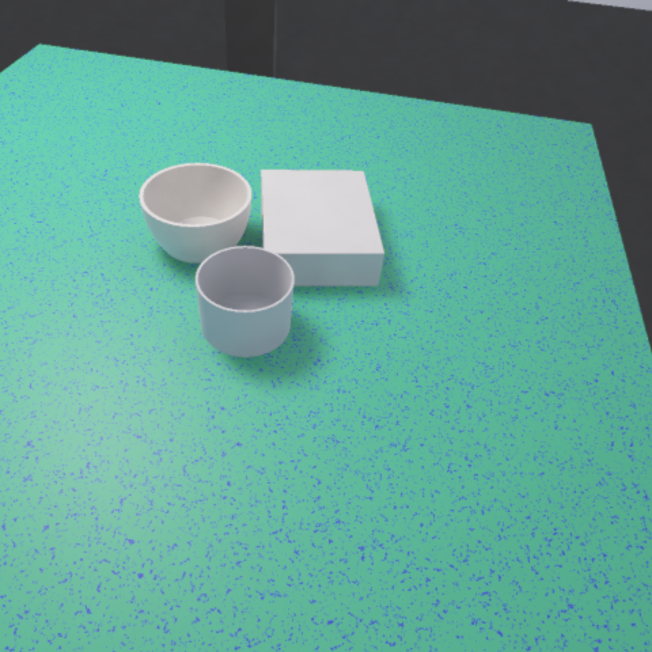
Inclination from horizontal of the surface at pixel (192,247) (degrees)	76
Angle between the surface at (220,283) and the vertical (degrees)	1
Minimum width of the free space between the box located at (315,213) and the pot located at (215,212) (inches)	0.5
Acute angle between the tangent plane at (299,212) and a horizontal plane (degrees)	0
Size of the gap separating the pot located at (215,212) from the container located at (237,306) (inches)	1.6
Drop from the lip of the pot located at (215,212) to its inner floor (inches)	2.4
